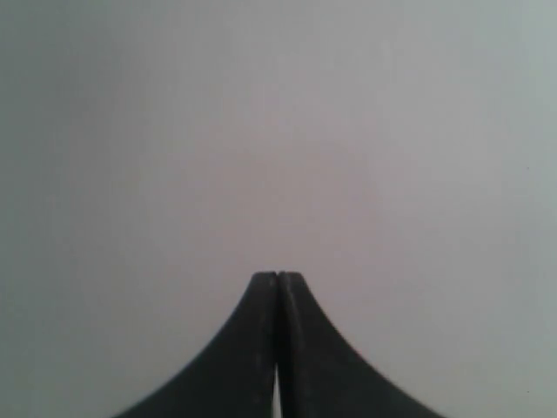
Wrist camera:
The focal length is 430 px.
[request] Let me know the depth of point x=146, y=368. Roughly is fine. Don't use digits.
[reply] Sixty-six centimetres
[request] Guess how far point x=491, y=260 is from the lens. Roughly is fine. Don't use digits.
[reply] Sixty-seven centimetres
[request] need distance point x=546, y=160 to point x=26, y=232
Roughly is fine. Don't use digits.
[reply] Seventy-nine centimetres
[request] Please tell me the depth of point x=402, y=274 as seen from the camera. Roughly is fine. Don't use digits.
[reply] Sixty-seven centimetres
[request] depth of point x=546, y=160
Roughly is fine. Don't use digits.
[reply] Sixty-six centimetres
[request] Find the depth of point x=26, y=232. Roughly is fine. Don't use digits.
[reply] Sixty-four centimetres
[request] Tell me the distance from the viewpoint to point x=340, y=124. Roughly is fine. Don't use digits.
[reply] Sixty-five centimetres
